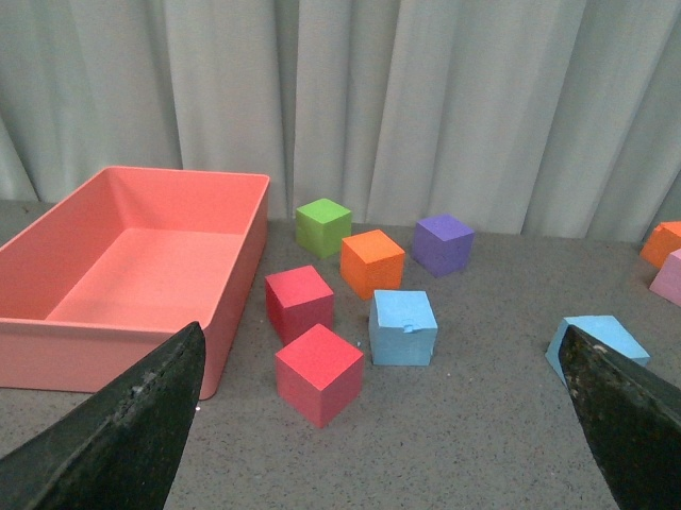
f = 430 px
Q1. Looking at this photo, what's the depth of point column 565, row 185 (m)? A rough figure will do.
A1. 0.69m

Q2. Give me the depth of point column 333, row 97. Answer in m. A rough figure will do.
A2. 0.60m

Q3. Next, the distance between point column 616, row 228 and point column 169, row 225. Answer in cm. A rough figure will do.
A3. 75cm

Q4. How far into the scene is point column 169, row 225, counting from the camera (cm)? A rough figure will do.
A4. 66cm

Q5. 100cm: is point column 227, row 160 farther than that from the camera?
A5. no

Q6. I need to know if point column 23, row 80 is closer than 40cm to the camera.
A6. no

